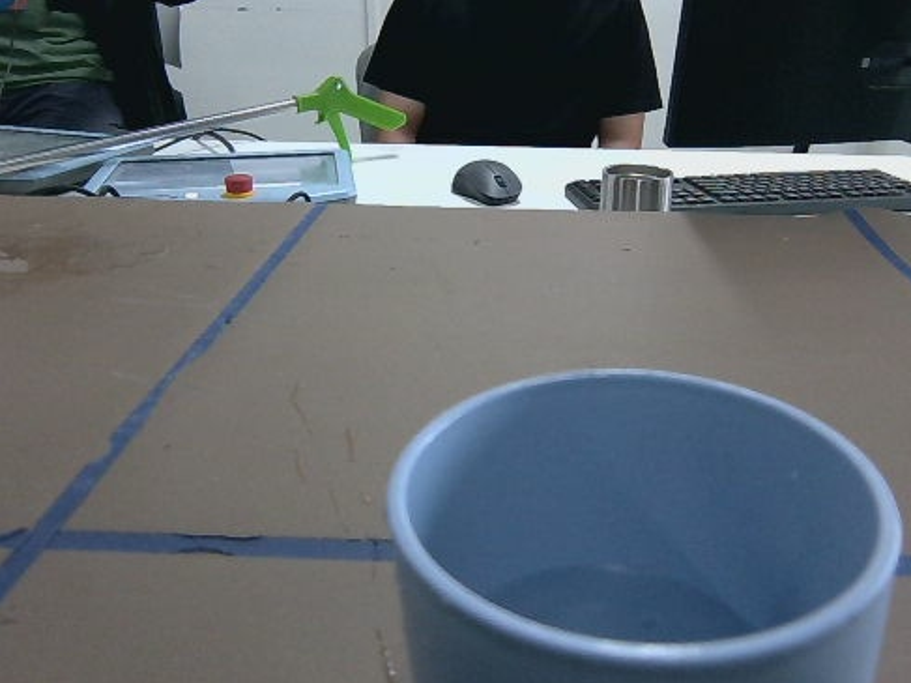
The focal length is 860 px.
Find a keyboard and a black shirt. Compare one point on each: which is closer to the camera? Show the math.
Keyboard: at (867, 188), depth ≈ 106.9 cm
Black shirt: at (509, 66), depth ≈ 152.3 cm
Compare the depths: 106.9 < 152.3
Closer: keyboard
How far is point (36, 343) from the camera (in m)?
0.42
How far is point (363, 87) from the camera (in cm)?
160.4
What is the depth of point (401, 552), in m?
0.14
